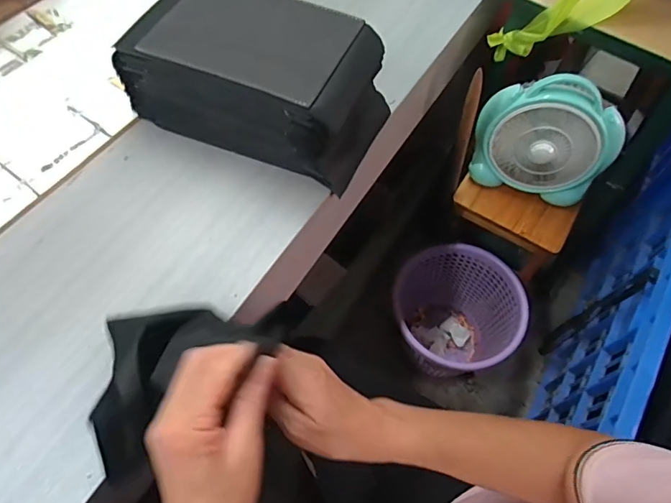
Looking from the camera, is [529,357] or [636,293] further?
[529,357]

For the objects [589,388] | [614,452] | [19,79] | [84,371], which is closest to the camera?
[614,452]

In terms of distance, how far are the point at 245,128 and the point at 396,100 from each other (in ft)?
0.73

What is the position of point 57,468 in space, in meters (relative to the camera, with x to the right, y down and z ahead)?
(-0.253, 0.197, 0.446)

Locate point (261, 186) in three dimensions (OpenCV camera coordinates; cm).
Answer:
(-9.2, -8.1, 59.3)

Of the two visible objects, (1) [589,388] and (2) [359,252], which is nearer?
(1) [589,388]

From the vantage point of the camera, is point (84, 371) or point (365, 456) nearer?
point (365, 456)

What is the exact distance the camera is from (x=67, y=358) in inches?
19.23

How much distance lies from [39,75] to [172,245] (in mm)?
356

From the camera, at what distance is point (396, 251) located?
116.6cm

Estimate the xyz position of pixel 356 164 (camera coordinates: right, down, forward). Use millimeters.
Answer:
(27, -112, 608)

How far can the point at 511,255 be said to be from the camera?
1.12 m

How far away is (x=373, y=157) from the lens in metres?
0.65

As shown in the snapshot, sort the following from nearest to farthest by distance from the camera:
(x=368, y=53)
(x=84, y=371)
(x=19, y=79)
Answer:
1. (x=84, y=371)
2. (x=368, y=53)
3. (x=19, y=79)

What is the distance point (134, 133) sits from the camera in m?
0.62

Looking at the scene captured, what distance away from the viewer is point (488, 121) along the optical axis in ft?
2.80

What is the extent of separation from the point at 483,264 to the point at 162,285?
2.430 feet

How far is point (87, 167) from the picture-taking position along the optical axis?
0.60m

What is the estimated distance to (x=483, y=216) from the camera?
923 millimetres

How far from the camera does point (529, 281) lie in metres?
1.13

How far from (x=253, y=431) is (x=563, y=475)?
0.26m

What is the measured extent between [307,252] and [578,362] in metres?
0.68

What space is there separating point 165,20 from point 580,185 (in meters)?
0.75
